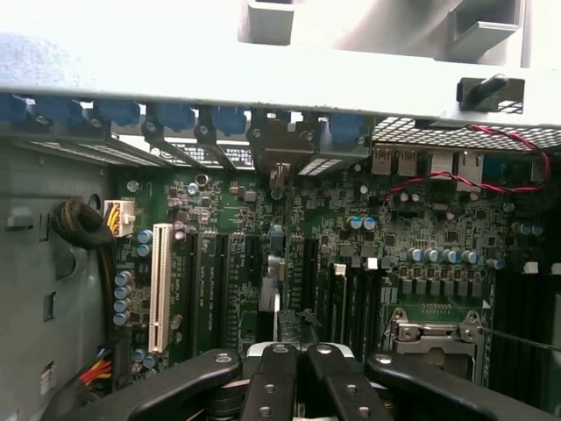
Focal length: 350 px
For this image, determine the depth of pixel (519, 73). Roughly 9.7 cm from the viewpoint.
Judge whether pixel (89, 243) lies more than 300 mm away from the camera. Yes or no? no
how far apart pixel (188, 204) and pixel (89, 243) Estimated: 7.3 cm.
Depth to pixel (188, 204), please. That's 24.2 cm.
